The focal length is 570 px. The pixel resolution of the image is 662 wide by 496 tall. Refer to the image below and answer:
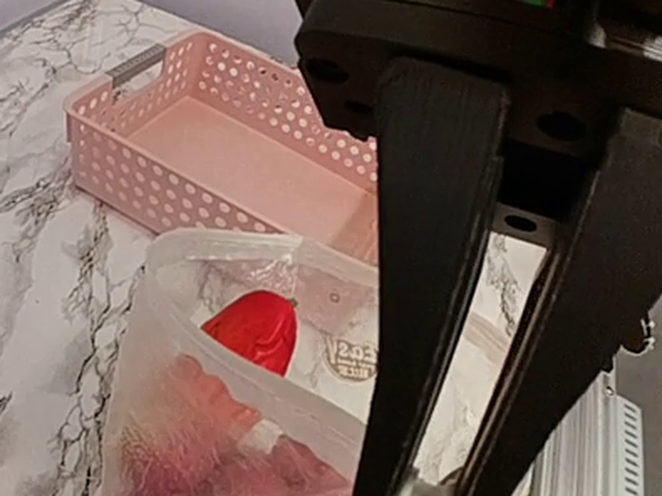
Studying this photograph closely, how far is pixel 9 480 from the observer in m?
0.284

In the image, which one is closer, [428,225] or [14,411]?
[428,225]

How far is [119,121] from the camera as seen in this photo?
1.609 feet

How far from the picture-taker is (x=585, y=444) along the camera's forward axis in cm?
46.4

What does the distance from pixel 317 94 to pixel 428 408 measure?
0.198 feet

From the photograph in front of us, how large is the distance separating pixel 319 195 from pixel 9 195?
11.45 inches

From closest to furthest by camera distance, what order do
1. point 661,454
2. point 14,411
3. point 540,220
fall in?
point 540,220 → point 14,411 → point 661,454

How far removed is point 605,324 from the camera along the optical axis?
0.072 metres

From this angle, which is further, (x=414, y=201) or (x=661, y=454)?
(x=661, y=454)

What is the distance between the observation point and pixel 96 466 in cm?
31.2

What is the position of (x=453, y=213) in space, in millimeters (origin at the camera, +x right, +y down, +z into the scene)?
(17, -5, 78)

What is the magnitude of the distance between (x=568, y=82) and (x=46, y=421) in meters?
0.353

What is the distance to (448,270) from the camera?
3.08 inches

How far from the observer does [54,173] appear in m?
0.461

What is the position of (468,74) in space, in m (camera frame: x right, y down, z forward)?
(0.020, -0.025, 0.077)

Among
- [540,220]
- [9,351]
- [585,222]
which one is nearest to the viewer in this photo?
[585,222]

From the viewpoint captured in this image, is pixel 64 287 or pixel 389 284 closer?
pixel 389 284

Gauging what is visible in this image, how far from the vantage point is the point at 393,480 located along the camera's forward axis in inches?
3.23

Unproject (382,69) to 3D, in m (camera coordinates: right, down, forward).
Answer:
(0.008, -0.029, 0.088)

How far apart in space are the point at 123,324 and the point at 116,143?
136 mm

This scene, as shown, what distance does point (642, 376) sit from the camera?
0.560 m

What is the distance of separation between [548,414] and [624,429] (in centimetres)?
51.6

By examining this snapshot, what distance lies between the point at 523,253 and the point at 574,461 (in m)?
0.256
